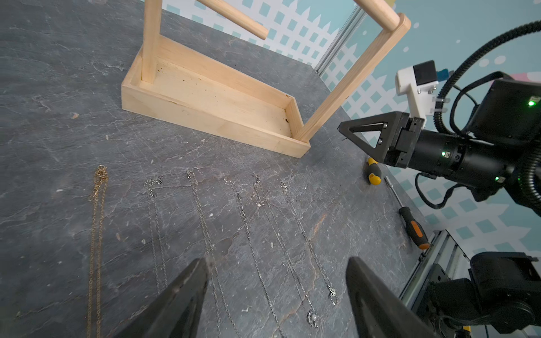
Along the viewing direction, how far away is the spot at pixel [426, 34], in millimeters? I'd estimate 591 mm.
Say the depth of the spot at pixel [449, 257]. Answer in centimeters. That's 49 cm.
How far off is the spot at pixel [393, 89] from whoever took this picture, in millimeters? 671 mm from the camera.
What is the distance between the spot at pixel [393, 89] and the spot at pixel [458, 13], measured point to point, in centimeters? The distance is about 23 cm.
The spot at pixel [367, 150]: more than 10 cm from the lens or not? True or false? True.
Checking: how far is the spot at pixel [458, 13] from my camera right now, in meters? It's about 0.53 m away.
